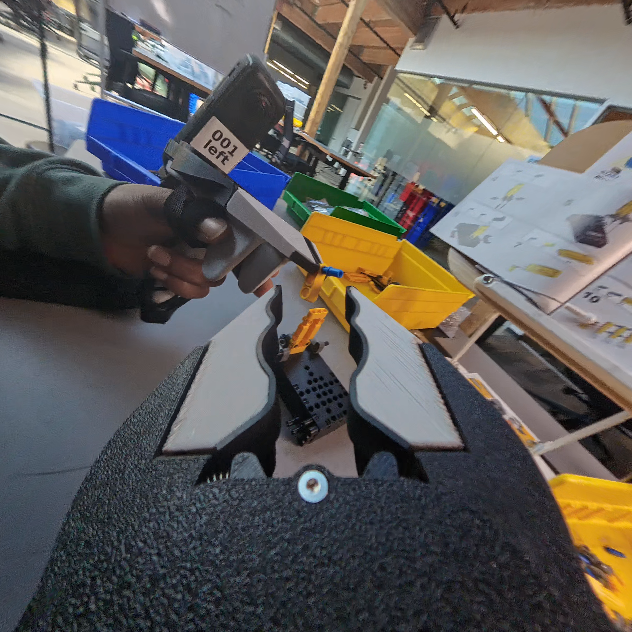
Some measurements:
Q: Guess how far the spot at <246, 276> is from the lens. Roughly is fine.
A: 20 centimeters
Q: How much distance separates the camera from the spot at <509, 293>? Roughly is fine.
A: 28 centimeters
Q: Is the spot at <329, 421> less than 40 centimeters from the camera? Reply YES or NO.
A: YES
